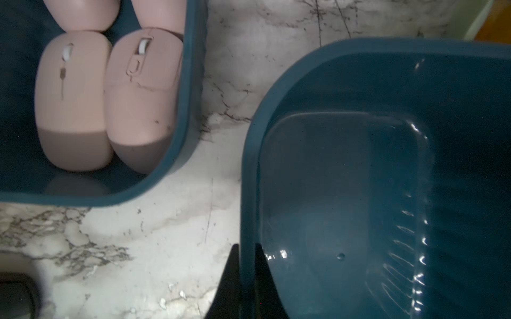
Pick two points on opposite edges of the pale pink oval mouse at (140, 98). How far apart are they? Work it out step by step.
Actual size: about 10.0 cm
Opposite edges: (133, 169), (147, 29)
Size in the image = sqrt((147 - 133)^2 + (169 - 29)^2) = 141 px
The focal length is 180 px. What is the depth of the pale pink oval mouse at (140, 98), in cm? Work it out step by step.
Distance from the camera = focal length * actual size / size in the image = 180 * 10.0 / 141 = 12.8 cm
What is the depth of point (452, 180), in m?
0.136
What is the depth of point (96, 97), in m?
0.141
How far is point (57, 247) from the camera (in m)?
0.157
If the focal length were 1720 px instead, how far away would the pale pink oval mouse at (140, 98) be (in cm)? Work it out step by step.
Distance from the camera = focal length * actual size / size in the image = 1720 * 10.0 / 141 = 122.0 cm
